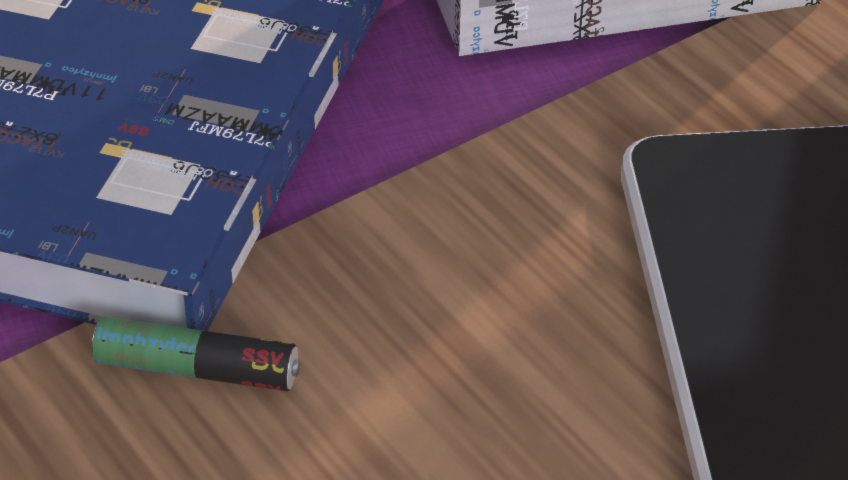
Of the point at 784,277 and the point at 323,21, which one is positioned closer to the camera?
the point at 784,277

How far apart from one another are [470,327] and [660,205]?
0.184ft

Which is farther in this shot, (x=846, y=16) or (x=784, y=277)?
(x=846, y=16)

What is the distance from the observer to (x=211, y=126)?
0.454 meters

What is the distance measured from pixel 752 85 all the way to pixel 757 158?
39 millimetres

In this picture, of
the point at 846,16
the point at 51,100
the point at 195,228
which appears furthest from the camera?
the point at 846,16

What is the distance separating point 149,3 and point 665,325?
0.160 metres

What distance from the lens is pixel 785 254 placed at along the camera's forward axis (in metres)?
0.439

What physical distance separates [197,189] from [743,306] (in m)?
0.127

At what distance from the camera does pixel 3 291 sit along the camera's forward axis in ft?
1.436

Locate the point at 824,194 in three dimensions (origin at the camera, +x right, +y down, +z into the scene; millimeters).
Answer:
(95, -11, 454)

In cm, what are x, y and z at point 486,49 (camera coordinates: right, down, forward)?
(1.6, -5.0, 50.2)

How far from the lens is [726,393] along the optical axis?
0.409m

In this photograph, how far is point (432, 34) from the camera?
51.4 centimetres

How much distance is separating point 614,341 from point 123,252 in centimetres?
11.2

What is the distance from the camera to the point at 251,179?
0.442 metres

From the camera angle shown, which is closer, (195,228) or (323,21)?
(195,228)

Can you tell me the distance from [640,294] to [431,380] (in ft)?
0.181

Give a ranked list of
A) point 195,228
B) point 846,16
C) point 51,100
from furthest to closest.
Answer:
point 846,16
point 51,100
point 195,228

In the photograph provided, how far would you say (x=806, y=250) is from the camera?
1.445ft

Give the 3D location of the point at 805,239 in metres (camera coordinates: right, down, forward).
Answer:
(0.088, 0.000, 0.443)

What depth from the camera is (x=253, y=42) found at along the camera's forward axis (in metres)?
0.477

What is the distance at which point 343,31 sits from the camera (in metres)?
0.487
